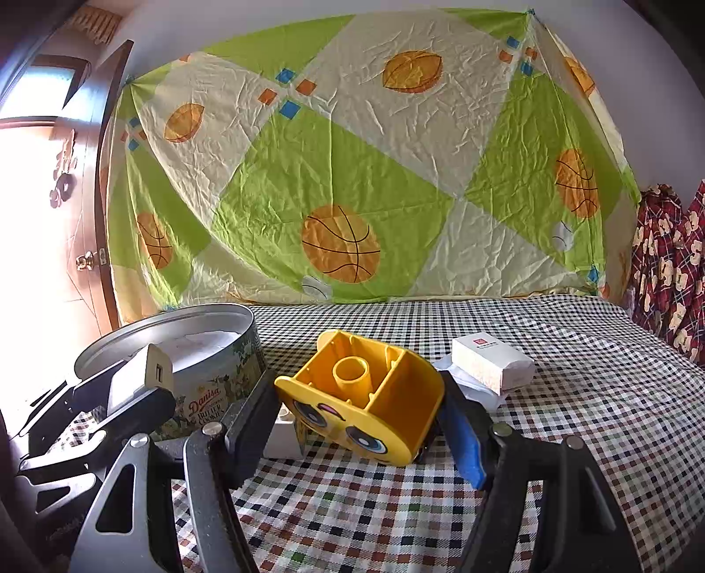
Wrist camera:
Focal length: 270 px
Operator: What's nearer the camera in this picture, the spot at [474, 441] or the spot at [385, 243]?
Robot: The spot at [474, 441].
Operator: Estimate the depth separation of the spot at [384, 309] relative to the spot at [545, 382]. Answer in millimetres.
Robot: 299 millimetres.
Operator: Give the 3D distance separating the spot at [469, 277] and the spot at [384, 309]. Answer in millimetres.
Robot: 189 millimetres.
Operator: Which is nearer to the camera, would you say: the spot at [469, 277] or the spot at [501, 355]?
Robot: The spot at [501, 355].
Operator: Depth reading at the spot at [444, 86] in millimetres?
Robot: 406 millimetres.
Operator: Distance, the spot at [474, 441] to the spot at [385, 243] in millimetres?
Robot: 475 millimetres.
